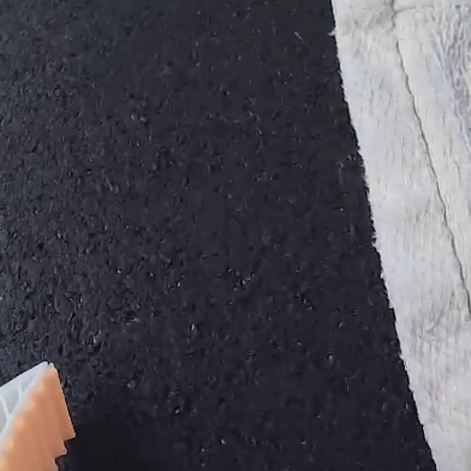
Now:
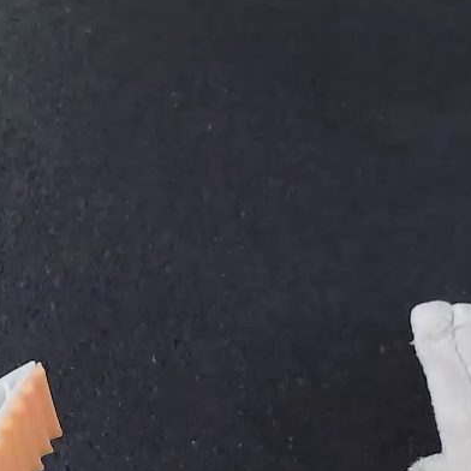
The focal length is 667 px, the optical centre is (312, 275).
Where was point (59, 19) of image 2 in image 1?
out of view
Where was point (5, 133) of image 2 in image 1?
out of view
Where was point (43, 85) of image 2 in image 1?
out of view
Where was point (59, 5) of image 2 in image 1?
out of view
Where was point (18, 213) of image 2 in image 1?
out of view
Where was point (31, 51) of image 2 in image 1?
out of view
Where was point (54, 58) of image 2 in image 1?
out of view
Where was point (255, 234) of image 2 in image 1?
out of view
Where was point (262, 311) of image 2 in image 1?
out of view
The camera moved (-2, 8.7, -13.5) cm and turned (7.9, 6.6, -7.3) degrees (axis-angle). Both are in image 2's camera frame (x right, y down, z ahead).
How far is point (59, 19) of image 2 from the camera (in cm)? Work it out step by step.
Match in image 1: out of view, so can't triangulate
Estimated depth ~ 25.3 cm
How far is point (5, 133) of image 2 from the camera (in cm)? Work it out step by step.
Match in image 1: out of view, so can't triangulate
Estimated depth ~ 22.5 cm
